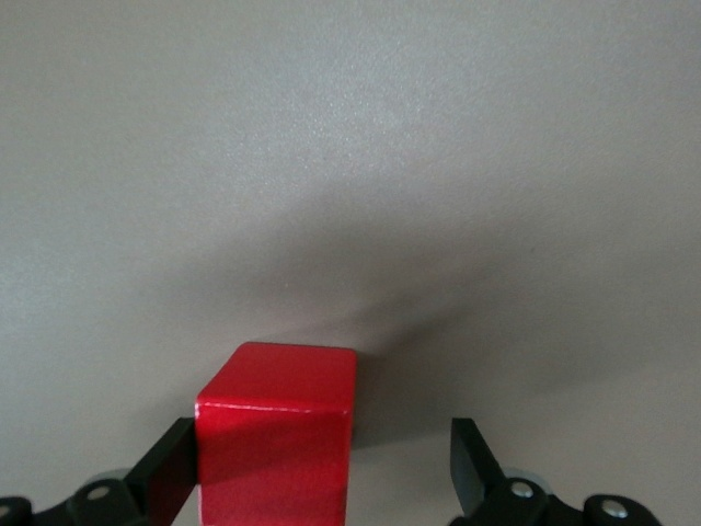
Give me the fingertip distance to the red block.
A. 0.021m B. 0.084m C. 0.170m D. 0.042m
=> D
